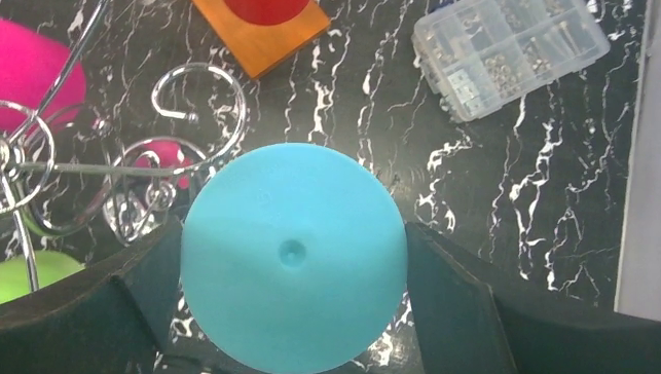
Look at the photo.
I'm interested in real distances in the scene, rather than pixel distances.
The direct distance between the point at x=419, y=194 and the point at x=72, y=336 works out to 504mm.
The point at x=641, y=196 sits 578mm from the camera.
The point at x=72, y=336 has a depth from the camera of 72mm.
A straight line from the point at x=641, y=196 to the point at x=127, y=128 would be 641mm long.
